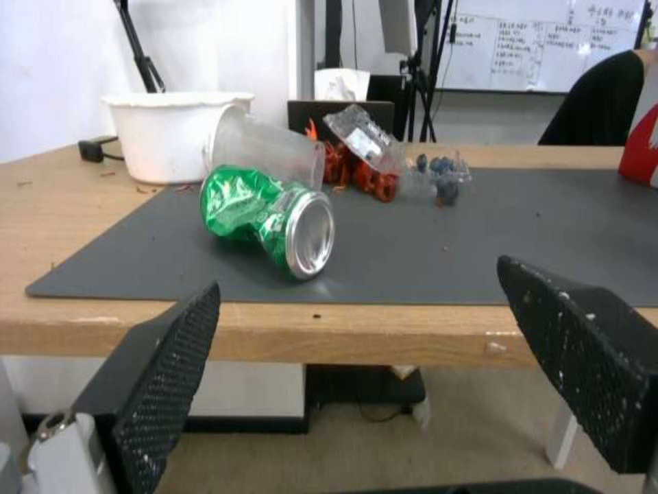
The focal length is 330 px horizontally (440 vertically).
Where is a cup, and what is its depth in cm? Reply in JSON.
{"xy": [264, 147], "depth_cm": 42.5}
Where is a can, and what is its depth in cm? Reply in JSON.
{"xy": [271, 219], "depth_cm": 26.5}
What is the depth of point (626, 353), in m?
0.069
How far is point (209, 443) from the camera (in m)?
1.118
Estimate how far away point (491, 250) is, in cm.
32.9
